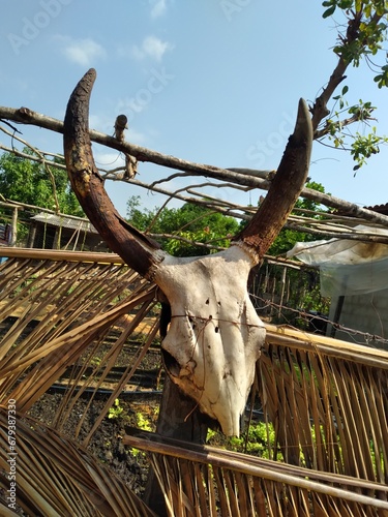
Measured end to end, the animal skull @ (198, 283) is approximately 3ft.
The depth at the animal skull @ (198, 283) is 5ft.
